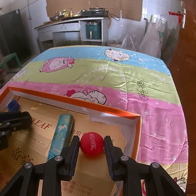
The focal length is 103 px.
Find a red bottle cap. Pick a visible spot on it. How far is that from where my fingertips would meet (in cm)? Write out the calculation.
Where the fingertips would meet: pixel (93, 140), depth ≈ 12.9 cm
Red bottle cap: pixel (92, 145), depth ≈ 11.2 cm
Ahead = object depth - fingertip depth = 11.2 - 12.9 = -1.7 cm
Right of the fingertips ≈ -0.2 cm
Down from the fingertips ≈ 0.1 cm
Total distance = √(ahead² + right² + down²) = √((-1.7)² + (-0.2)² + 0.1²) = 1.7 cm
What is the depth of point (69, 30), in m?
1.133
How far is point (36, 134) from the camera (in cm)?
14.8
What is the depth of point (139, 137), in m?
0.109
